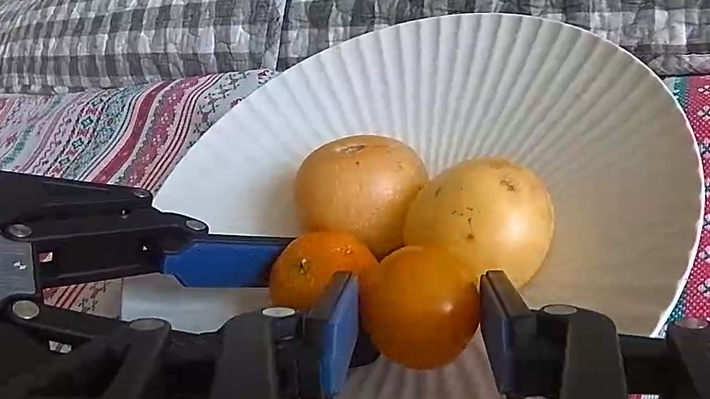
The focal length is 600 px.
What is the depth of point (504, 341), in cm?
10.6
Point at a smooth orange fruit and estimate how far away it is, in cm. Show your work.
Pixel: (312, 258)
Endpoints: (270, 293), (359, 240)
Apparent size = √((359 - 270)² + (293 - 240)²) = 104 px
Actual size ≈ 3.3 cm
Distance from the camera = focal length × actual size / apparent size = 600 × 3.3 / 104 = 19.0 cm
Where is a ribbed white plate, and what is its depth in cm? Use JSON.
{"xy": [545, 94], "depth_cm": 23.6}
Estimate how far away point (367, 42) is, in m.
0.284
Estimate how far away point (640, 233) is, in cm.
17.0
